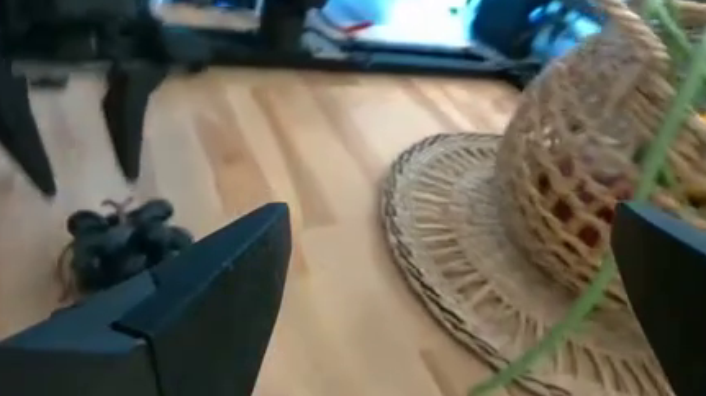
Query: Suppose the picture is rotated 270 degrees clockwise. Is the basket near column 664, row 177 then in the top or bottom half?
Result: top
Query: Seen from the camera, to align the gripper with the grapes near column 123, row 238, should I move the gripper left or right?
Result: left
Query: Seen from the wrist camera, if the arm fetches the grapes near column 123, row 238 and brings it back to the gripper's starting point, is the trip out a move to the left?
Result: yes
